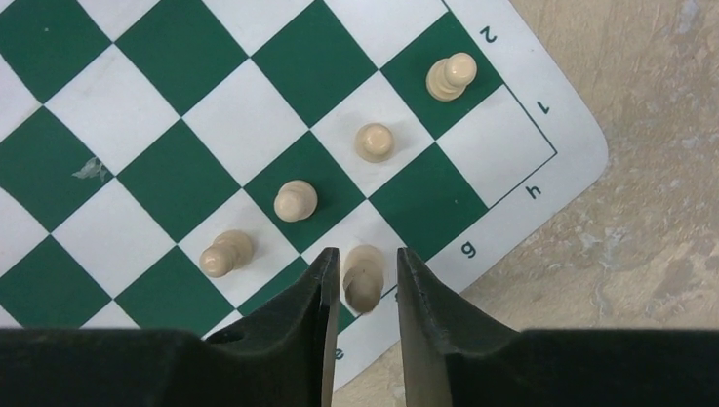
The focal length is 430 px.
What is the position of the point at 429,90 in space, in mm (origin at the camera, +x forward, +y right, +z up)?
(170, 28, 45)

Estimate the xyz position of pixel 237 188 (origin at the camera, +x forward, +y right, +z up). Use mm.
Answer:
(177, -50, 6)

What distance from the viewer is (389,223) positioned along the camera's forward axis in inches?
7.04

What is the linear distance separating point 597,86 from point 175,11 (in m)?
0.174

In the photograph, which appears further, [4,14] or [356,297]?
[4,14]

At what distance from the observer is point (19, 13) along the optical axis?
16.9 cm

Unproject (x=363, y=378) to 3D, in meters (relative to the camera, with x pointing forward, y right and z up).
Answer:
(0.187, 0.002, -0.078)

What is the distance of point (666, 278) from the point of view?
18.4 centimetres

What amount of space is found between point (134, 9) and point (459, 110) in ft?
0.442

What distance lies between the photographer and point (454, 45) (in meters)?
0.172

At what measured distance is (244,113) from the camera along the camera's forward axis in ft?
0.569

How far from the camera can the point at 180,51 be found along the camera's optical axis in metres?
0.171

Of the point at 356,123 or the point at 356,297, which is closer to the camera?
the point at 356,297

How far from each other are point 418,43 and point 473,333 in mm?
131

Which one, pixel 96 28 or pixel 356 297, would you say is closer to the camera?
pixel 356 297

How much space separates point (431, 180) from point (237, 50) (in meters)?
0.094

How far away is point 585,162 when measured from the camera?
17.7 cm

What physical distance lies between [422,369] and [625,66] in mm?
165

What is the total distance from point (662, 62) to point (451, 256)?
121 millimetres

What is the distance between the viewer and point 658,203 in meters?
0.180

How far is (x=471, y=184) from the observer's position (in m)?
0.178
